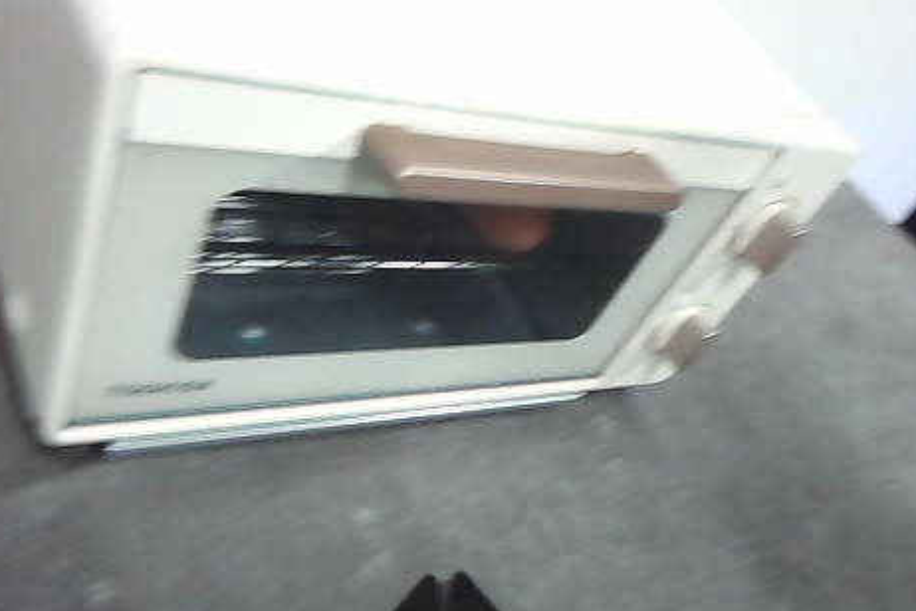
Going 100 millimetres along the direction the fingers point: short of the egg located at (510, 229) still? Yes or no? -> yes
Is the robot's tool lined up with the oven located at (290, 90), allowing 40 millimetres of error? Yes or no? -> no
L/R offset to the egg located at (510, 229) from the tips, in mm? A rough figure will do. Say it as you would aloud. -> right: twenty-six millimetres
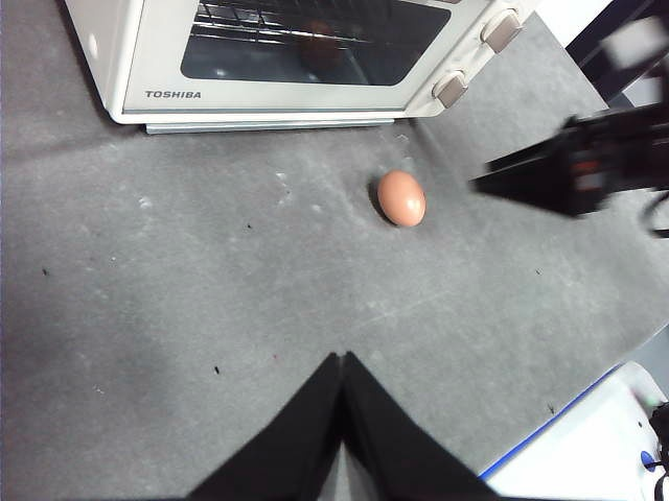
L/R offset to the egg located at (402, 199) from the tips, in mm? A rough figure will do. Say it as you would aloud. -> right: fifty-seven millimetres
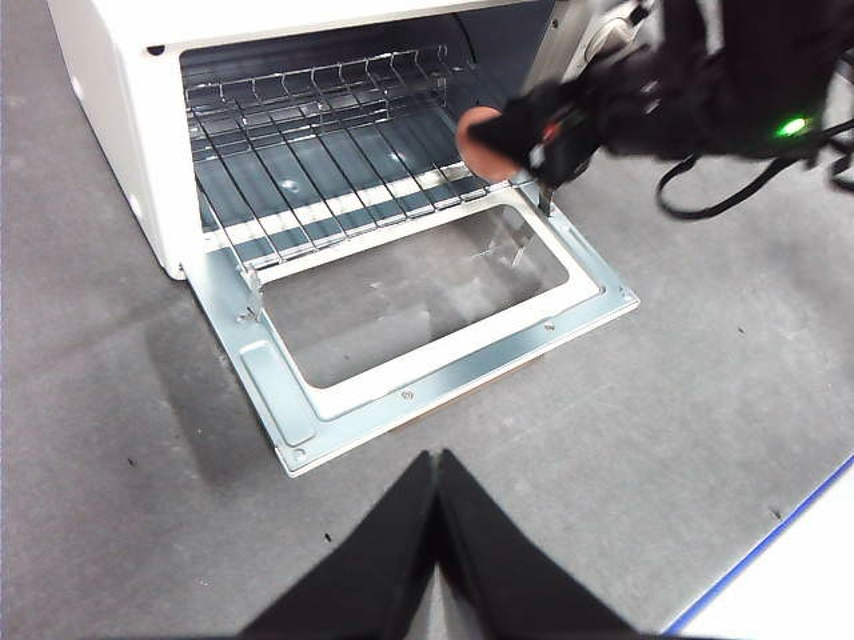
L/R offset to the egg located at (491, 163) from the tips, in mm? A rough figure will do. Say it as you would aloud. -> right: thirty-eight millimetres
